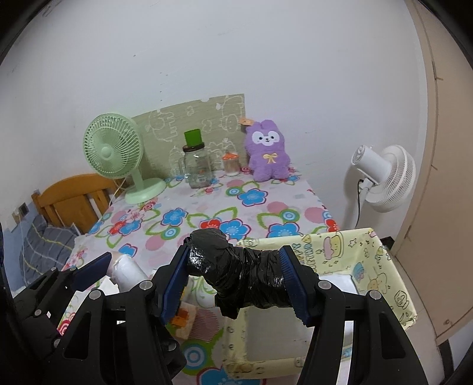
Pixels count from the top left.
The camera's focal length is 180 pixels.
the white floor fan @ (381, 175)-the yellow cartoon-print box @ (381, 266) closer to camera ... yellow cartoon-print box
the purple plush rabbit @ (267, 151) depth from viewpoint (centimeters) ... 55
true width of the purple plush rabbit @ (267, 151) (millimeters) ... 130
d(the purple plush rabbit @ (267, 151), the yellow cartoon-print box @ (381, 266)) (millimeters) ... 465
